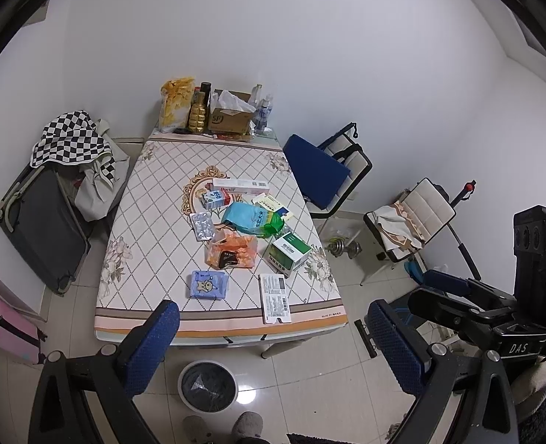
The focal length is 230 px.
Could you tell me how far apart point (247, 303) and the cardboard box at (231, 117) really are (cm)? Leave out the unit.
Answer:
81.8
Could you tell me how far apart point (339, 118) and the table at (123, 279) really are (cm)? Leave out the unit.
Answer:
139.7
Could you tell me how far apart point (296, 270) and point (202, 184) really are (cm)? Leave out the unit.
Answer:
44.6
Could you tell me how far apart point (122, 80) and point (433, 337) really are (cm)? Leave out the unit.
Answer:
292.1
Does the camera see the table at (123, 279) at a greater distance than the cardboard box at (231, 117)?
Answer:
no
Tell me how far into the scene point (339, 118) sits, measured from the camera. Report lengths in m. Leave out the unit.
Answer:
1.295
